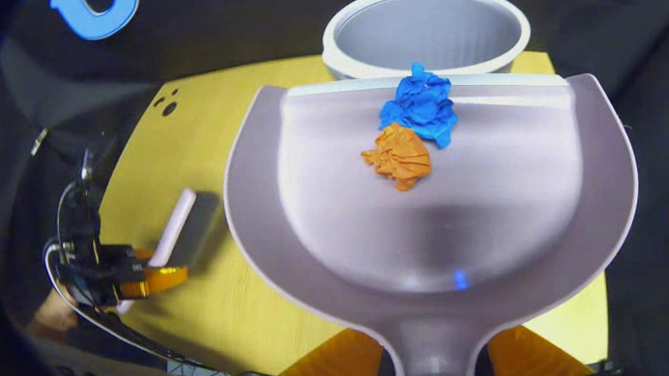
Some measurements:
Compared with the spot at <424, 56>, is the spot at <492, 297> farther from the camera? True or false?
false
distance camera the spot at <576, 329>
(in millimeters) No need to be exact. Write numbers in words.
two hundred ninety-one millimetres
Along the viewing direction, how far away is the spot at <448, 301> in millimeters? No need to be exact. Write numbers in words.
one hundred thirty-one millimetres
I want to know how far the spot at <406, 13> is from the camera. (in millimeters) No need to be exact. Write numbers in words.
three hundred eighty-one millimetres
What is the distance between the camera and the spot at <522, 92> in millimeters? No need to be exact. Write numbers in words.
one hundred forty-eight millimetres
What's the distance to the spot at <659, 359> from the camera position in millimeters? No need to be exact. Write numbers in words.
two hundred eighty-six millimetres
Can you estimate how far the spot at <492, 297> is from the spot at <576, 329> in millimeters? No need to be exact. Write numbers in words.
three hundred forty-six millimetres
